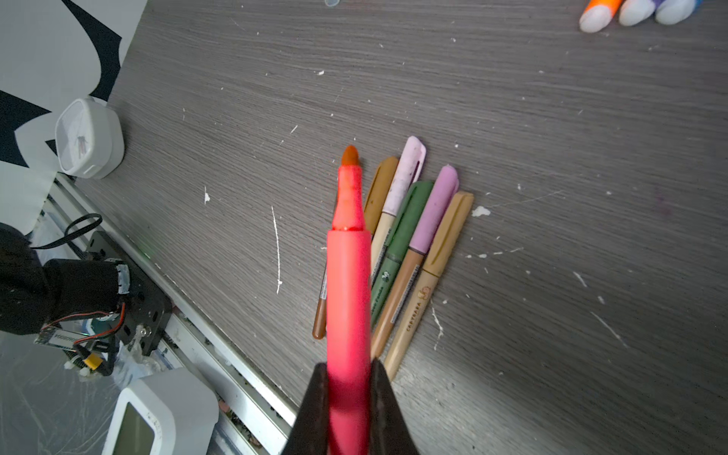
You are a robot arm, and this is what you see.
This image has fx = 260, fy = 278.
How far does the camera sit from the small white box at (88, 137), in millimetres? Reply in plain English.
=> The small white box at (88, 137) sits 346 mm from the camera.
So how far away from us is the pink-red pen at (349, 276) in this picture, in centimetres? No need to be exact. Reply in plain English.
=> The range from the camera to the pink-red pen at (349, 276) is 8 cm.
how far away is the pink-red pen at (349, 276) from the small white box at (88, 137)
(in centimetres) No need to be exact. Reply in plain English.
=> As the crow flies, the small white box at (88, 137) to the pink-red pen at (349, 276) is 46 cm.
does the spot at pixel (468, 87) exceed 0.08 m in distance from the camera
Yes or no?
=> Yes
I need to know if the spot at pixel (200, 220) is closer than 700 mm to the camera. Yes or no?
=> Yes
